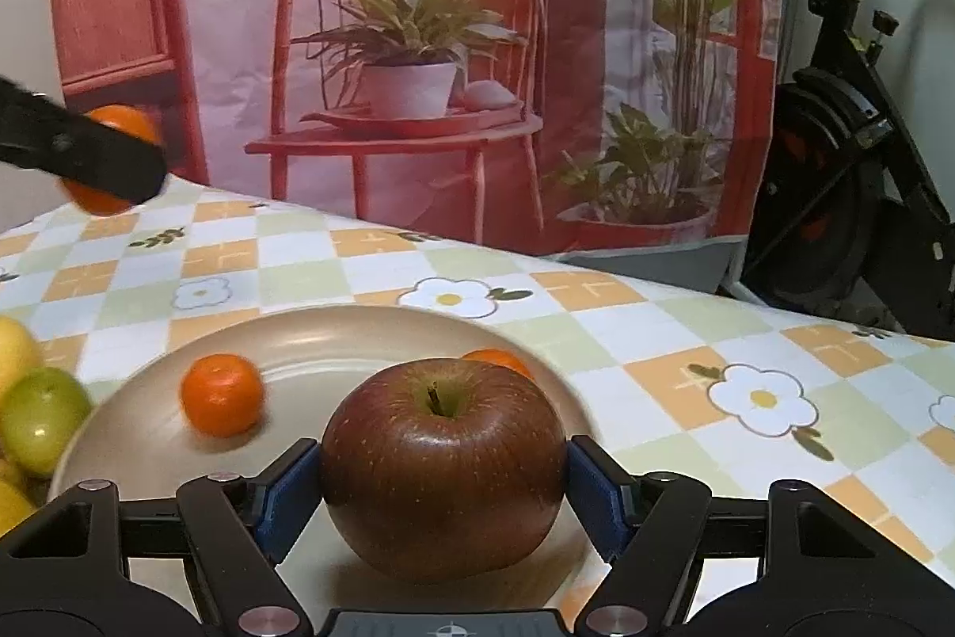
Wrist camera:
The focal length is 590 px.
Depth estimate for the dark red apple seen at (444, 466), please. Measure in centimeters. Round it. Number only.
12
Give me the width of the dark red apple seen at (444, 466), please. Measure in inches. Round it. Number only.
2
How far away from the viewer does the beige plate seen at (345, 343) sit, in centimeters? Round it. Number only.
27
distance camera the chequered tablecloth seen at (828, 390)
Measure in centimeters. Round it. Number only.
25
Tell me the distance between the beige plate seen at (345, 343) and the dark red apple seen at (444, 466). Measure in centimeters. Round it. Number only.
16
